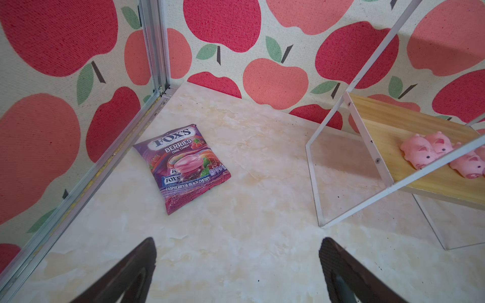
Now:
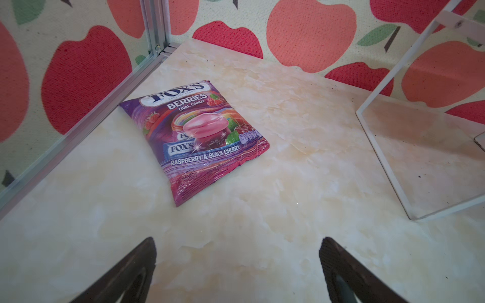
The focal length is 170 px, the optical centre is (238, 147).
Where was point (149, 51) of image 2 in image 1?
[153, 90]
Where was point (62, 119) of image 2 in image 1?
[95, 153]
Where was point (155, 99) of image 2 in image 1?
[157, 144]
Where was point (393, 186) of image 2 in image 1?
[314, 203]
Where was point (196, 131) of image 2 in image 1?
[182, 168]
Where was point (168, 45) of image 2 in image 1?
[168, 87]
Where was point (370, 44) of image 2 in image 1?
[320, 92]
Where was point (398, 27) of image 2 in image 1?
[339, 83]
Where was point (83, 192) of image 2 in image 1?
[115, 205]
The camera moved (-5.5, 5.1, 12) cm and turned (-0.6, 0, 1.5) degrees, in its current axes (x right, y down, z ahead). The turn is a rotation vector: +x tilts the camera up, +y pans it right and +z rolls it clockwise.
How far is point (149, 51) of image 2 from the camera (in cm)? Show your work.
Match in image 1: (153, 90)
Lens distortion: small, but non-square pixels can throw off triangulation
Depth: about 39.6 cm
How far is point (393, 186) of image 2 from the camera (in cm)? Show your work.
Match in image 1: (314, 203)
Lens distortion: small
With the camera's turn undone = (314, 203) rotated by (0.6, 0, -1.5) degrees = (315, 199)
Disparity in x = 315 - 393 = -78 px
Pixels from centre = 315 - 238 = 77 px
Depth = (focal length * move right - pixels from centre * move ahead) / disparity = (170 * (-5.5) - 77 * 12) / (-78) = (-935 - 924) / (-78) = -1859 / (-78) = 23.8 cm
